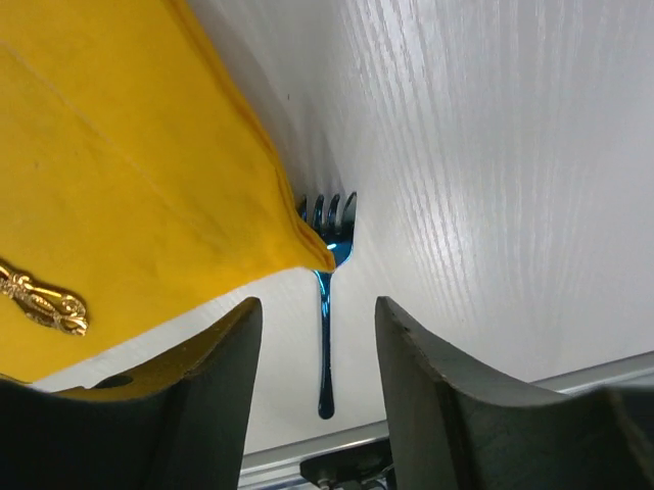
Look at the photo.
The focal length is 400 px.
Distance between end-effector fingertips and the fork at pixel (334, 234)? approx. 2.8 cm
